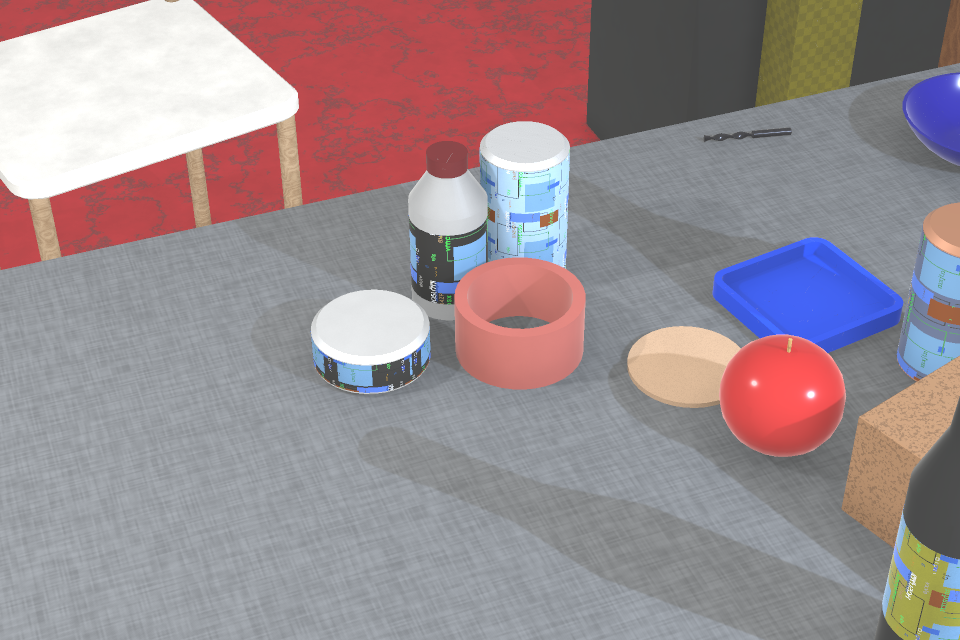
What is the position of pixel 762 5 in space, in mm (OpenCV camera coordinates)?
(466, -519, 2608)

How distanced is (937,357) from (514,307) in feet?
1.006

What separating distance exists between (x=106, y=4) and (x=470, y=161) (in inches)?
41.34

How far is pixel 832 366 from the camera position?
1.039 meters

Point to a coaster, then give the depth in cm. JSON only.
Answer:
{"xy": [681, 365], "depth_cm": 113.8}

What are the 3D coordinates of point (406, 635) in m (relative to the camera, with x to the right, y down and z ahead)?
(-0.044, 0.189, 0.947)

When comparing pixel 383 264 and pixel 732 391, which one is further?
pixel 383 264

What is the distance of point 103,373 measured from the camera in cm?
114.1

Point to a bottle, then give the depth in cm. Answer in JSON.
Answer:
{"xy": [445, 228], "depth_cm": 113.6}

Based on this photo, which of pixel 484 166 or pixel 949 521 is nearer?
pixel 949 521

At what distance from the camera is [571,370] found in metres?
1.137

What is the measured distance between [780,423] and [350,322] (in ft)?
1.026

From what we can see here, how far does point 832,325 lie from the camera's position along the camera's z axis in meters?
1.175

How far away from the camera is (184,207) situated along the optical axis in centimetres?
289.9

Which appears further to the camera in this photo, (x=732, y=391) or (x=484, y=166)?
(x=484, y=166)

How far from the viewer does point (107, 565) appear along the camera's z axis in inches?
39.10

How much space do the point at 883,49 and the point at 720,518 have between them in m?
1.921

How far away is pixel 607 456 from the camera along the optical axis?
1.069m

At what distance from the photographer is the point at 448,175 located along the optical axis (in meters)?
1.124
